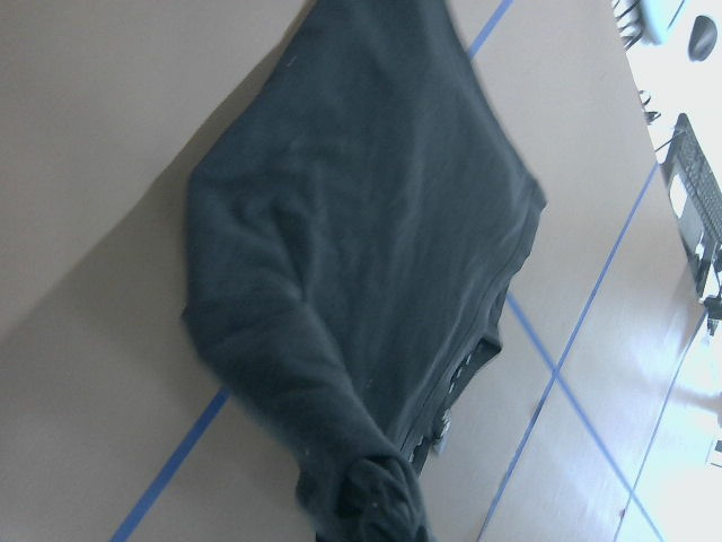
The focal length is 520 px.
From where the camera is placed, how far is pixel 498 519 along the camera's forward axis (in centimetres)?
61.4

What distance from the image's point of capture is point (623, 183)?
0.767m

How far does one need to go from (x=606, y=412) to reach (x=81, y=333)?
739 millimetres

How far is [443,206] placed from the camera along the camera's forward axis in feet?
1.654

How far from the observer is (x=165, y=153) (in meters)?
0.330

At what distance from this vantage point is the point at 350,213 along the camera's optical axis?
16.94 inches

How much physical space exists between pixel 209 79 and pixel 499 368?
42.3 cm

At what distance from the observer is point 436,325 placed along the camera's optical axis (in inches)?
19.89

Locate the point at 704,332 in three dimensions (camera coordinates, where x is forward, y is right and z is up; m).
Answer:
(1.066, 0.699, -0.119)

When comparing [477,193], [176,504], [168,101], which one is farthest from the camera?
[477,193]

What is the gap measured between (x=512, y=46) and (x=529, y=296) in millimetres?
277

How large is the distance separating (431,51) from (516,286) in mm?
272

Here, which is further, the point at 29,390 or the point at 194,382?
the point at 194,382

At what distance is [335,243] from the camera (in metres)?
0.419

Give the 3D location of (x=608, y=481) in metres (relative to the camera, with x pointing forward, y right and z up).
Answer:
(0.815, 0.385, -0.323)

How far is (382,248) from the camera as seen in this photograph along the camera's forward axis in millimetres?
457

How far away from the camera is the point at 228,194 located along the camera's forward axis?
35.3 cm

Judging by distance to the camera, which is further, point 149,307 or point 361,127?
point 361,127

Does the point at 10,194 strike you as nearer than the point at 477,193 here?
Yes

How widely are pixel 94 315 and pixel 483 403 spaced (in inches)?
16.20

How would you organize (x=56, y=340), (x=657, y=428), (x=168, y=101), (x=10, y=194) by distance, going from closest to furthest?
1. (x=10, y=194)
2. (x=56, y=340)
3. (x=168, y=101)
4. (x=657, y=428)

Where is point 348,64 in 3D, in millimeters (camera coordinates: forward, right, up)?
(417, -11, 166)

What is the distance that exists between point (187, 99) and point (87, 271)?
0.407 feet
